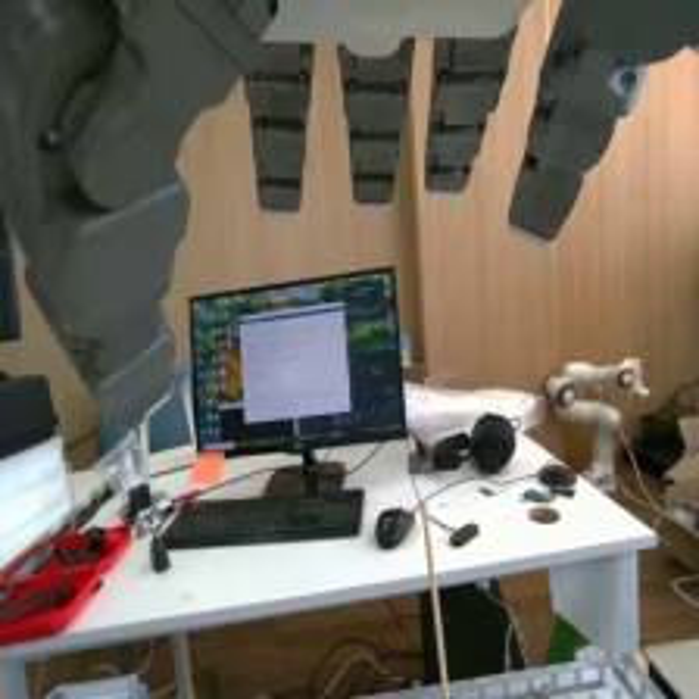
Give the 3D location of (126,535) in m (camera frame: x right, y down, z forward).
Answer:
(-0.500, 0.309, 0.932)

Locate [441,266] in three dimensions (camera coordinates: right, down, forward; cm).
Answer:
(53.9, -37.8, 263.7)

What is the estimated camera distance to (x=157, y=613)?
2.364 feet

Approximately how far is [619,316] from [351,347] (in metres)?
2.507

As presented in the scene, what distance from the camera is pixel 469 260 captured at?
2.653m

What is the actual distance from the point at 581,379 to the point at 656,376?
784 mm

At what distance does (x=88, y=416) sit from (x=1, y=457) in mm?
2056

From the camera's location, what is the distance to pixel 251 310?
1110 millimetres

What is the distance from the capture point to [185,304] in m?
2.816

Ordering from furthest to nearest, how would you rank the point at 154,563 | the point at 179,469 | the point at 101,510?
the point at 179,469, the point at 101,510, the point at 154,563

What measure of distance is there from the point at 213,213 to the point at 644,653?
278.6 cm

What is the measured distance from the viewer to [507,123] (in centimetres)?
264.9

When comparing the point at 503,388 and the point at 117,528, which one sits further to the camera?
the point at 503,388

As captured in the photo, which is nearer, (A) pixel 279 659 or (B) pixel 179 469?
(B) pixel 179 469

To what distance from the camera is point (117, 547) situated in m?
0.891

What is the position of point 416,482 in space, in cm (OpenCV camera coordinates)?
(15.3, 24.7, 104.9)

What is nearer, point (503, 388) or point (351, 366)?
point (351, 366)

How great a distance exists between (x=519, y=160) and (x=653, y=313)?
1.225 metres

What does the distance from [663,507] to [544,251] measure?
51.07 inches

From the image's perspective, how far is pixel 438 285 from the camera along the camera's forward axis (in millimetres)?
2642

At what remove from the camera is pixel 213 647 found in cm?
178.9

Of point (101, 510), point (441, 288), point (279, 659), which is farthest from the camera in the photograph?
point (441, 288)

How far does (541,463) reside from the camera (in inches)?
41.60
